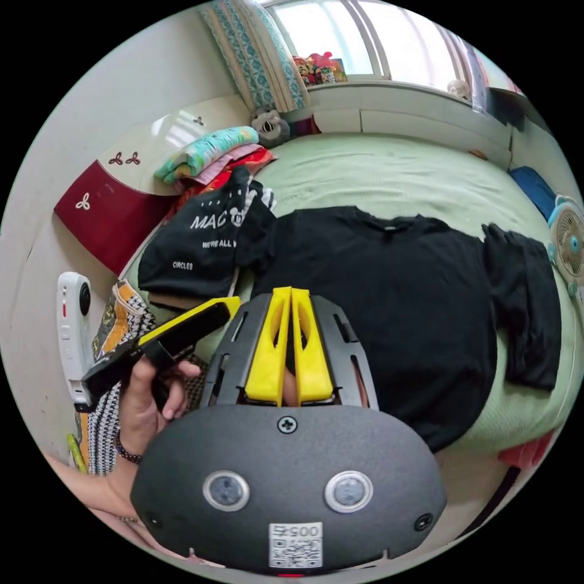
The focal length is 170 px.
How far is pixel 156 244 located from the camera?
0.371 m

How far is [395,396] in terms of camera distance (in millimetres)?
212

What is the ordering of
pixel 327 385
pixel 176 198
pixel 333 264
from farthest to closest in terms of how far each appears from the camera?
1. pixel 176 198
2. pixel 333 264
3. pixel 327 385

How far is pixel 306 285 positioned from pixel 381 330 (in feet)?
0.574

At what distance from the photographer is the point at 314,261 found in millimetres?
383

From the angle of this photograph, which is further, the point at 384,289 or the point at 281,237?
the point at 281,237

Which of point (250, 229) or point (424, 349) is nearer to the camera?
point (424, 349)

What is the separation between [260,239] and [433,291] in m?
0.409

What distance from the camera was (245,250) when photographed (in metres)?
0.387

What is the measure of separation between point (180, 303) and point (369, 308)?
0.441 metres

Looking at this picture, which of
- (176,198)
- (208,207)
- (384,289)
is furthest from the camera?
(176,198)

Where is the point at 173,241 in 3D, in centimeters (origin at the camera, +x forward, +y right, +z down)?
(37.4, -32.5, -14.3)

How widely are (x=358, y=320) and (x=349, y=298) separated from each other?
4.9 centimetres

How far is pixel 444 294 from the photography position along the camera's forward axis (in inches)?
10.16

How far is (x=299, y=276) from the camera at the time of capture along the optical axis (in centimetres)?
37.5

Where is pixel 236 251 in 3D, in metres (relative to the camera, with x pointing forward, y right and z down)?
(0.378, -0.137, -0.103)

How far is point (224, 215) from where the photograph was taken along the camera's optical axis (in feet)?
1.267

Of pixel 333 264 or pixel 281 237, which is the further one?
pixel 281 237

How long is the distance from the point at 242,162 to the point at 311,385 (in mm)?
1086

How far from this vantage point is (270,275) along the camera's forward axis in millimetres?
398

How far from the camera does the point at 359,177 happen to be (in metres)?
0.531

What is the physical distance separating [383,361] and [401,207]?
0.424 m

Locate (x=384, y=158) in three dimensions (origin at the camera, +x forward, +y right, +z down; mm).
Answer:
(633, 462, -704)
